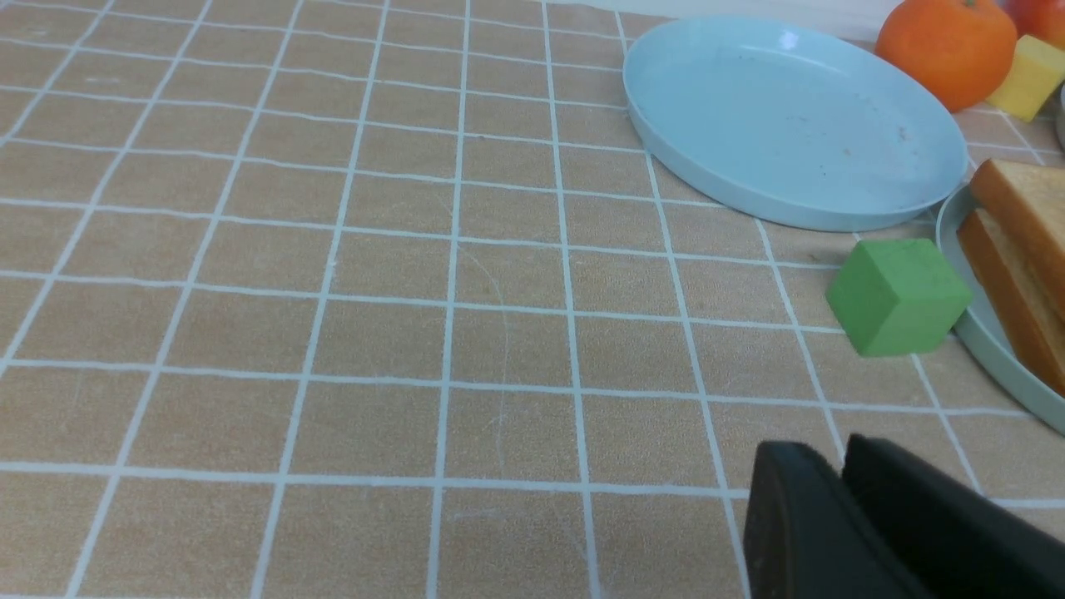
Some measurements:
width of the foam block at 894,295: 4.8 centimetres
